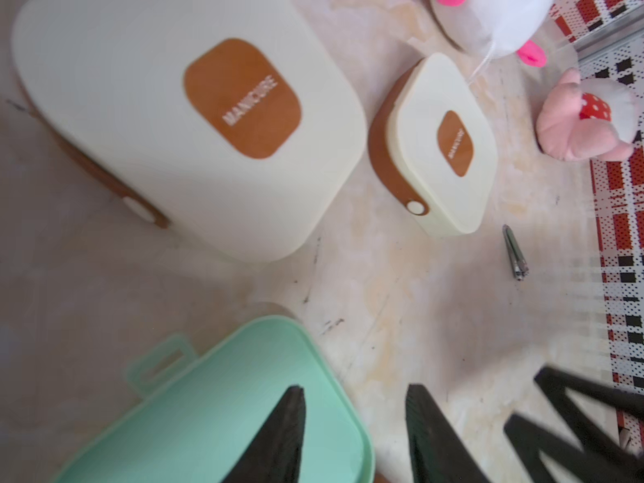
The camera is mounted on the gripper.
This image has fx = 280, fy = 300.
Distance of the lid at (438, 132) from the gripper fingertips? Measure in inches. 6.5
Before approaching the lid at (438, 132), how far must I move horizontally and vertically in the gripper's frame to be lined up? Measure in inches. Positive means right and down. [2.3, -2.6]
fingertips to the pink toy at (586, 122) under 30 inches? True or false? true
